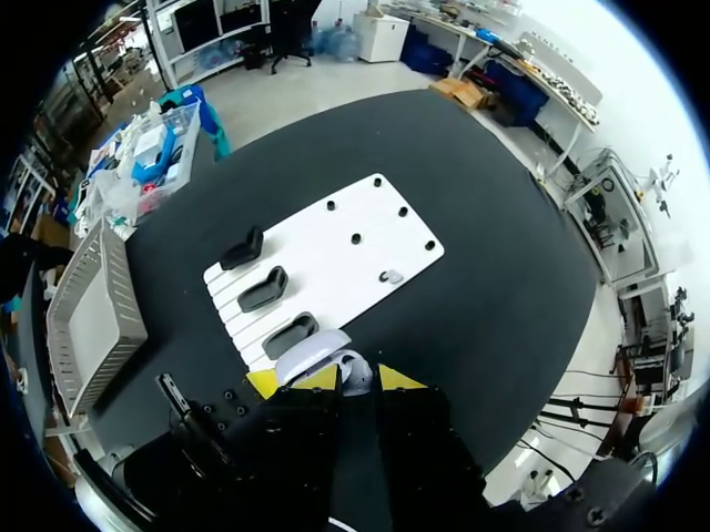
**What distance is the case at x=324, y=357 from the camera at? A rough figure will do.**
Close to 11cm.

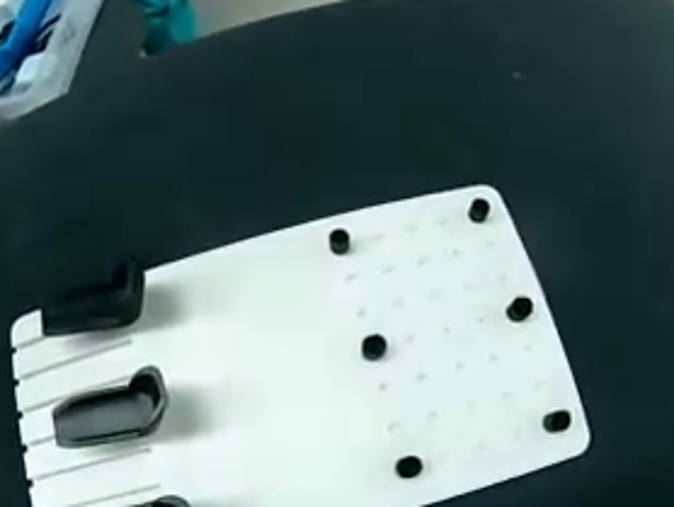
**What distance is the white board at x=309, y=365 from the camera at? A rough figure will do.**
Close to 25cm.

